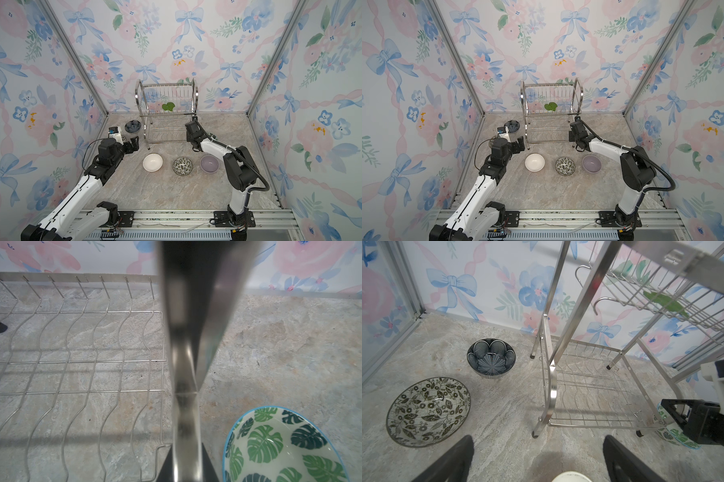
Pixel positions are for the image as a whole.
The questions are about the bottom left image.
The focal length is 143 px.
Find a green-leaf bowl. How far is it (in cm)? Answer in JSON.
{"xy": [285, 453], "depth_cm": 18.0}
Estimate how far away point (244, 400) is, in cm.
21.9
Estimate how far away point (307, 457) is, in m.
0.165
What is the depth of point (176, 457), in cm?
6.4
